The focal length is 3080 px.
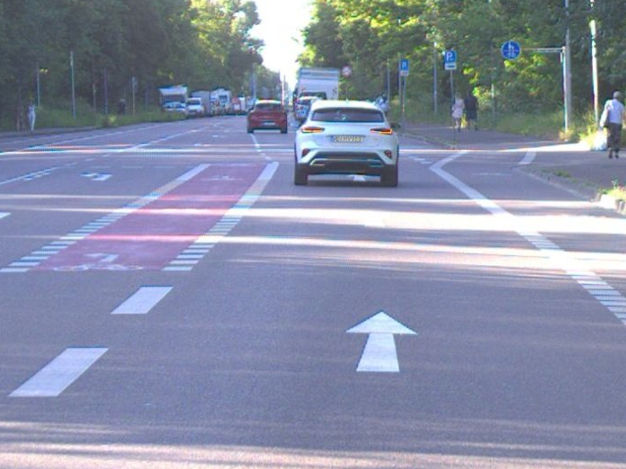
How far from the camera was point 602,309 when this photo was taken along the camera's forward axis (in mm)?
22863

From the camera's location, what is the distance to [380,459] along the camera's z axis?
13.1 metres

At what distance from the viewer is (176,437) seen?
13863mm

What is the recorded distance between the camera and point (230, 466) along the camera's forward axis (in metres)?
12.8

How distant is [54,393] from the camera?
52.0 ft

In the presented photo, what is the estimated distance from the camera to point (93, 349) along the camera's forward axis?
1839 centimetres

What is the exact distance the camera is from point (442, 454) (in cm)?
1338

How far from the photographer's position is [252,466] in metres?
12.8
